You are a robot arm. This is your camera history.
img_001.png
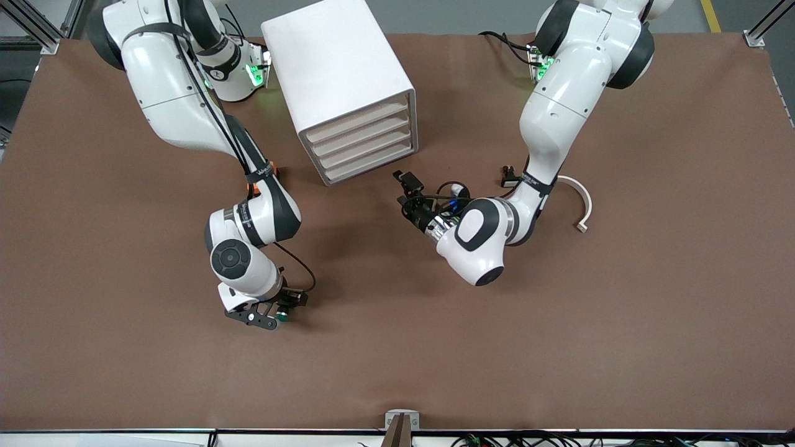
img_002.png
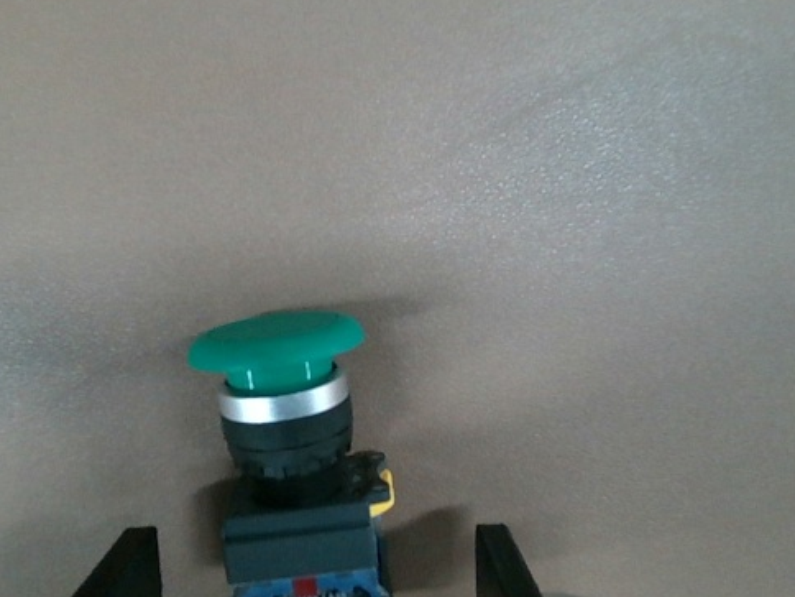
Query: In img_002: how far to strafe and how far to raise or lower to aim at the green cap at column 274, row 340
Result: Left: 0.7 centimetres, then up: 5.7 centimetres
